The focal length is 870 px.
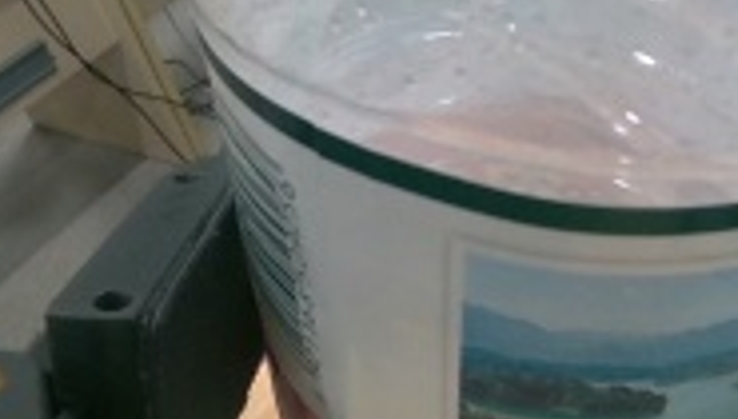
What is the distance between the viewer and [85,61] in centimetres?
151.6

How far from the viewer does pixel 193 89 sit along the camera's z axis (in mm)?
2048

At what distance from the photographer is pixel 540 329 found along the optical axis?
6.0 cm

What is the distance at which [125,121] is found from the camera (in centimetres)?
188.7

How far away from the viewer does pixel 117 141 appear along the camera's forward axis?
6.480 feet

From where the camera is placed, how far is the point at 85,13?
5.190ft

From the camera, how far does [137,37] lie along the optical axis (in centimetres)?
167.9

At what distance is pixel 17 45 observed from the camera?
150.1cm

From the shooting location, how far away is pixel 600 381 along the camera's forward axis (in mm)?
62
